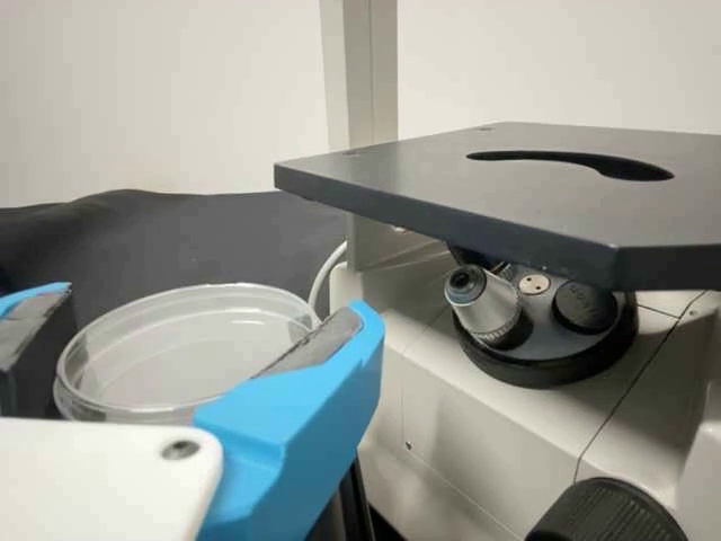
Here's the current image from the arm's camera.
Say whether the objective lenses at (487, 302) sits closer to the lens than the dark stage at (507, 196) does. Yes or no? No
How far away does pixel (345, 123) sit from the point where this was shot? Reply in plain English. Pixel (345, 123) appears at a camera distance of 28.8 cm.
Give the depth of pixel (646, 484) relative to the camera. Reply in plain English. The camera is separated from pixel (646, 484) by 16.0 cm.
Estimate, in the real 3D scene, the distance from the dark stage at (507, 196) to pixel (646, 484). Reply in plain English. Measured in 3D, the distance from the dark stage at (507, 196) to pixel (646, 484) is 10.3 cm.
